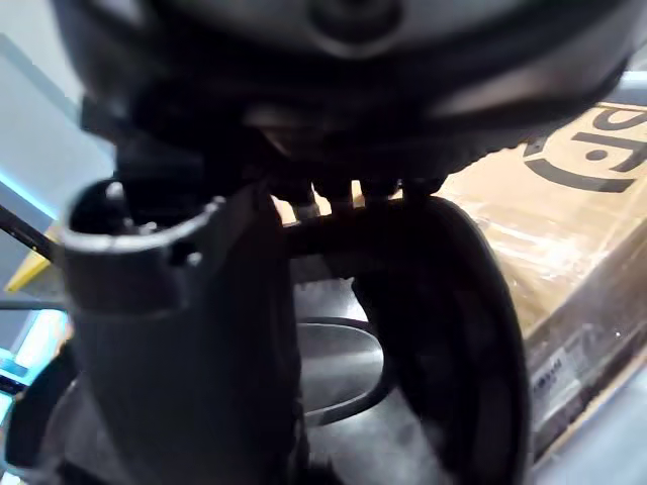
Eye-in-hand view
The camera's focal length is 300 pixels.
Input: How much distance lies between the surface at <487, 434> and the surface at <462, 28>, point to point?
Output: Roughly 10.8 centimetres.
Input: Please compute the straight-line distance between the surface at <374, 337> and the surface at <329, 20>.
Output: My estimate is 12.6 centimetres.
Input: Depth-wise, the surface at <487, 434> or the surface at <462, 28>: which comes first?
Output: Should be the surface at <462, 28>.
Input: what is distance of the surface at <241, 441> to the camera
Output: 6.2 centimetres.
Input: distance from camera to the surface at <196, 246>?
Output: Around 4.8 centimetres.
